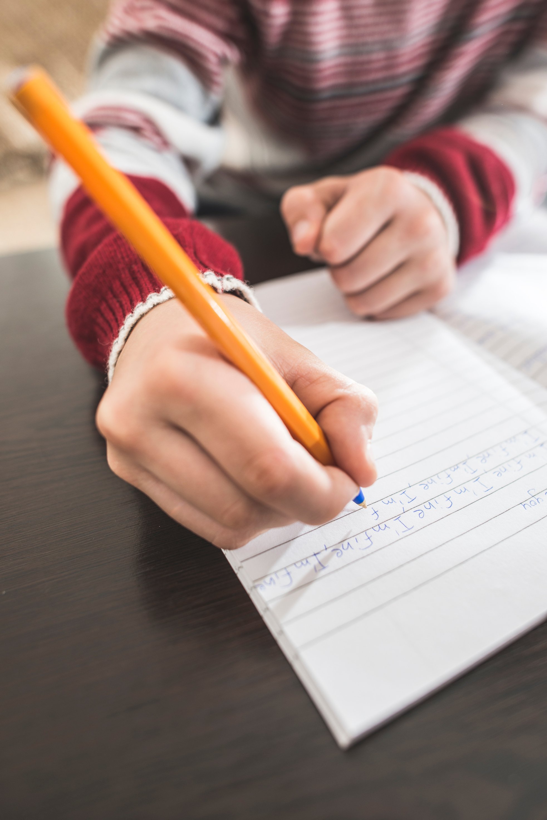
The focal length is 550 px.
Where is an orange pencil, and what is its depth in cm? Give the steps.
Position in the image: (158, 250)
Endpoints: (17, 73), (362, 503)
Span in pixels = sqrt((362 - 17)^2 + (503 - 73)^2) = 551 px
Real span: about 12.5 cm
Depth = focal length * real span / span in pixels = 550 * 12.5 / 551 = 12.5 cm
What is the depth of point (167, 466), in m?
0.142
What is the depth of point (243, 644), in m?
0.141
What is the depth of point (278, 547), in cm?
15.8
